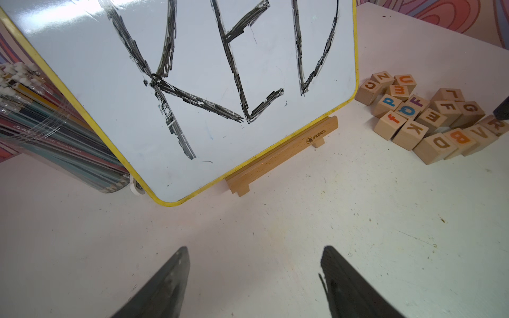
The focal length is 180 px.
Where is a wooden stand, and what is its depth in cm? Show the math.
Location: (281, 159)
Edges: (230, 189), (338, 123)
Size in the image = √((338 − 230)² + (189 − 123)²) = 127 px
Physical size ≈ 18.7 cm
Distance = focal length × physical size ÷ size in the image = 180 × 18.7 ÷ 127 = 26.5 cm
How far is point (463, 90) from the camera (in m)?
0.341
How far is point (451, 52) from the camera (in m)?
0.401
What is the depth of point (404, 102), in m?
0.315
